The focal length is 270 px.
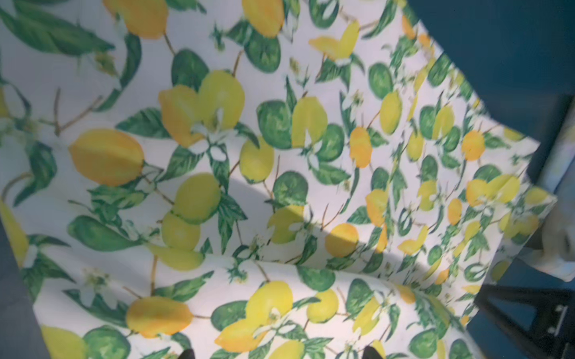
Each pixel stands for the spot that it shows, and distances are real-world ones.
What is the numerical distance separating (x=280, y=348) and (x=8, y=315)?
4.94 inches

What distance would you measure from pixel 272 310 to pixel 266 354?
0.026 meters

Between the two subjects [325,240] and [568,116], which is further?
[568,116]

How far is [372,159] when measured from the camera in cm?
18.4

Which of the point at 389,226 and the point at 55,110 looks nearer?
the point at 55,110

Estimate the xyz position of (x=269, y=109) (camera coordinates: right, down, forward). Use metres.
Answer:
(-0.010, -0.034, 0.141)

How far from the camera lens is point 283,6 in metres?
0.133

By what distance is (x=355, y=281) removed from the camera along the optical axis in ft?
0.544

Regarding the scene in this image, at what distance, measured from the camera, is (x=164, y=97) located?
0.116 meters

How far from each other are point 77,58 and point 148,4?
3.3 centimetres

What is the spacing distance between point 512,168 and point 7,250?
1.241 ft

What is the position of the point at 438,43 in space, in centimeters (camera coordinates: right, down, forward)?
(10.5, -8.8, 19.1)

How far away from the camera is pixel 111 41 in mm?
103

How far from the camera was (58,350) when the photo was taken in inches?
4.09

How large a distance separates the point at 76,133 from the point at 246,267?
0.297 ft

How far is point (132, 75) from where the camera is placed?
10.9cm

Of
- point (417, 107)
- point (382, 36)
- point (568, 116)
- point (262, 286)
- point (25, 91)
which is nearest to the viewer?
point (25, 91)

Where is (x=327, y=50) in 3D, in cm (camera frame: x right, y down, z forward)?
(2.2, -6.6, 15.1)

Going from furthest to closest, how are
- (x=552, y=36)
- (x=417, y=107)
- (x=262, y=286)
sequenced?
(x=552, y=36) > (x=417, y=107) > (x=262, y=286)

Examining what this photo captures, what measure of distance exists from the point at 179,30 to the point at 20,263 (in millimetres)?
107

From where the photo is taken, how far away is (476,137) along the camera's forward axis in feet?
0.791

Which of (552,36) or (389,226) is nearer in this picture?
(389,226)

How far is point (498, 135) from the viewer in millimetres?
254
